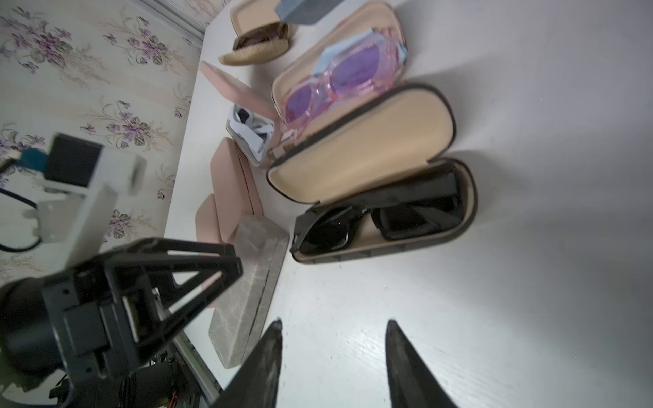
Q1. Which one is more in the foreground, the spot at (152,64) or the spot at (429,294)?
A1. spot at (429,294)

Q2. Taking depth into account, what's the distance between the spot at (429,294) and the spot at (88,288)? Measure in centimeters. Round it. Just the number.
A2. 22

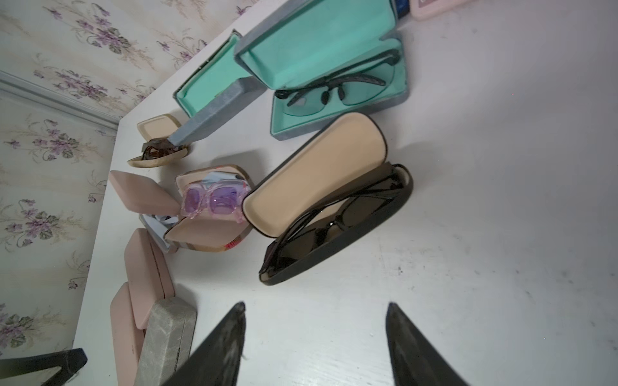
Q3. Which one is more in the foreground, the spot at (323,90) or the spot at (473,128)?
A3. spot at (473,128)

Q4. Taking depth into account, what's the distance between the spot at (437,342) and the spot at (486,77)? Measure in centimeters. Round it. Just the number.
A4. 20

